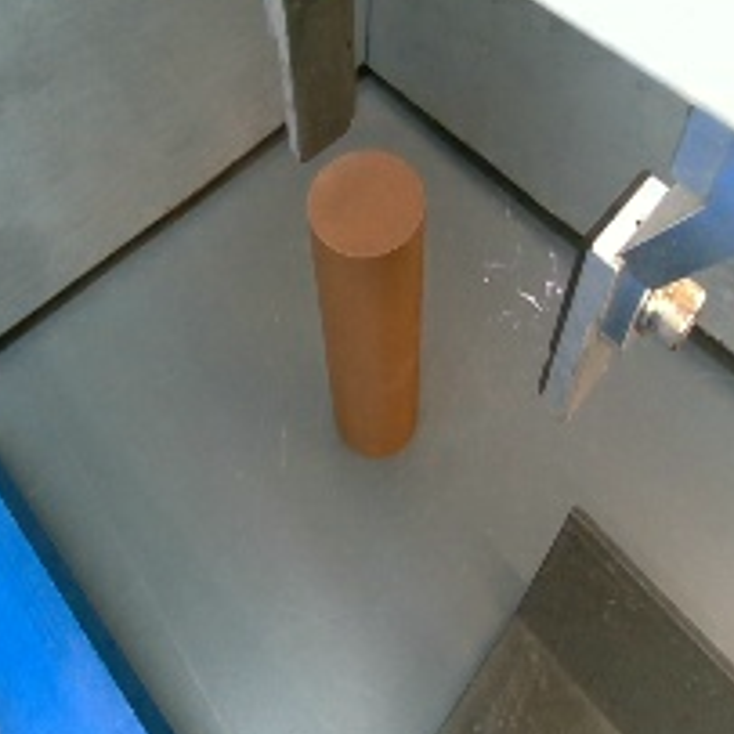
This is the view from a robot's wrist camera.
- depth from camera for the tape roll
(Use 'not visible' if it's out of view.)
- not visible
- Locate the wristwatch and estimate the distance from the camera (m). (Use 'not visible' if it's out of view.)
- not visible
- Distance of the peg from the lens? (Use 'not visible' if it's out of view.)
- 0.181 metres.
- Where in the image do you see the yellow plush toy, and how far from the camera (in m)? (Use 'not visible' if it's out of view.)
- not visible
